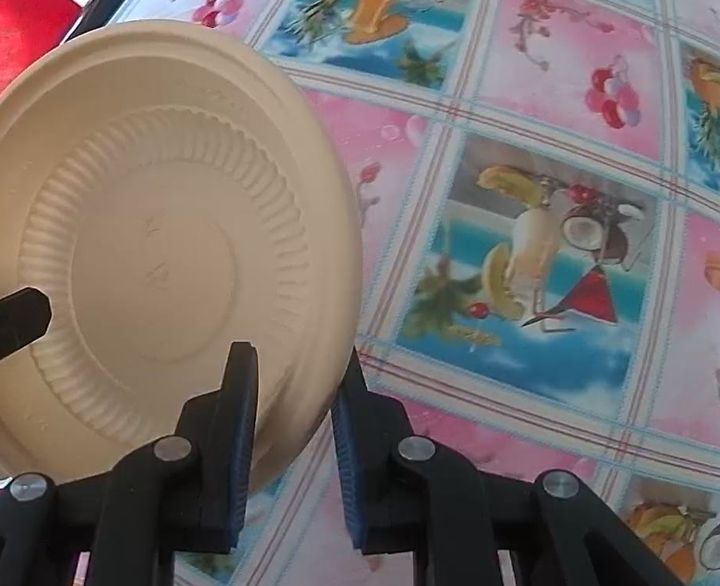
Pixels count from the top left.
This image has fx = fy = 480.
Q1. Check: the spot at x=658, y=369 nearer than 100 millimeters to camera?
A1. No.

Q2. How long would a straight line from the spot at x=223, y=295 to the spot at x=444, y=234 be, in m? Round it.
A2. Looks like 0.13 meters.

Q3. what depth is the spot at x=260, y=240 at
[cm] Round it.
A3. About 14 centimeters from the camera.

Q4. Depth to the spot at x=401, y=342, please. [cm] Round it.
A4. Looks like 23 centimeters.

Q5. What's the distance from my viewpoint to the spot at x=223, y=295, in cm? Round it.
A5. The camera is 15 centimeters from the spot at x=223, y=295.

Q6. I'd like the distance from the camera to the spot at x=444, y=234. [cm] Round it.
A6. The spot at x=444, y=234 sits about 24 centimeters away.

